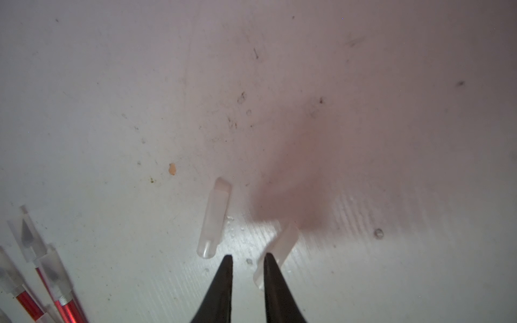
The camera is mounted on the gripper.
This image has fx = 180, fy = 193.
**Could you tell me how long the whitish protective cap near (52, 269) is in the real world?**
It measures roughly 4.1 cm.

**At what distance from the camera does the whitish protective cap near (52, 269) appear?**
That's 17.1 cm.

